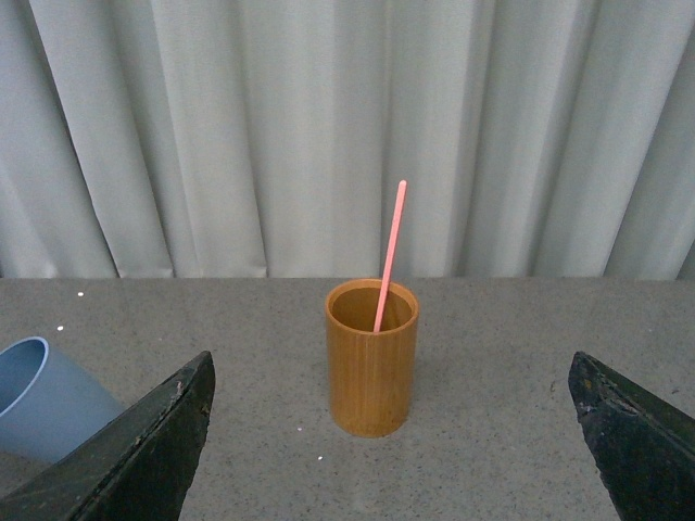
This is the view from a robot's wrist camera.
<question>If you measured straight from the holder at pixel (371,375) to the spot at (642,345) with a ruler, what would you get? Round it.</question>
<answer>38 cm</answer>
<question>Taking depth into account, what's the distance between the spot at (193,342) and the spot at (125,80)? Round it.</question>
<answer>33 cm</answer>
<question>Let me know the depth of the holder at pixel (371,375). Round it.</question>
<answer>37 cm</answer>
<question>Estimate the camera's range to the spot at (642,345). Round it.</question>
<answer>53 cm</answer>
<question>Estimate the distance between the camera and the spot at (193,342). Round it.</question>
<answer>53 cm</answer>
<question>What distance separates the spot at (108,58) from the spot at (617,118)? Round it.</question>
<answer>64 cm</answer>
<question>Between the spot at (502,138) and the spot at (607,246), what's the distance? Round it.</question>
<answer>23 cm</answer>
